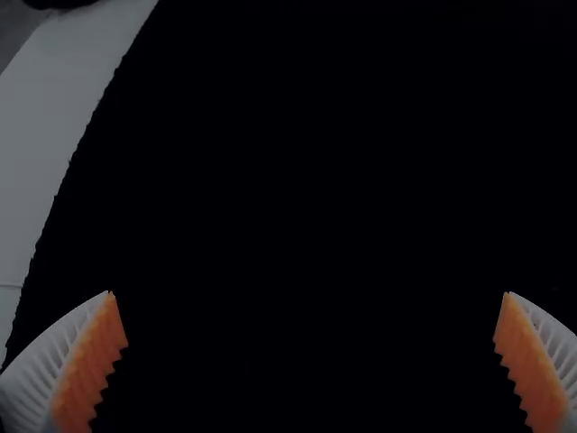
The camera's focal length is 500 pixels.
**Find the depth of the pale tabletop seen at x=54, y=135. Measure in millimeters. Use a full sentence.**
Relative to the camera, the pale tabletop seen at x=54, y=135 sits at a depth of 379 mm.

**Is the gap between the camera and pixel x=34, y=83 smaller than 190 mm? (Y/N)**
N

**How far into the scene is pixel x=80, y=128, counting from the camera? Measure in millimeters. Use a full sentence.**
The z-distance from the camera to pixel x=80, y=128 is 382 mm.

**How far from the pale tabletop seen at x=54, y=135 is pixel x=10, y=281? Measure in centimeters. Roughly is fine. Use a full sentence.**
distance from pixel x=10, y=281 to the pale tabletop seen at x=54, y=135 is roughly 15 cm

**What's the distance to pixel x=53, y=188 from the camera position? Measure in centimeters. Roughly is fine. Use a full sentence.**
Pixel x=53, y=188 appears at a camera distance of 34 cm.

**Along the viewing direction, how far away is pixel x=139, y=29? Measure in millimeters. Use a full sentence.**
Pixel x=139, y=29 has a depth from the camera of 496 mm.

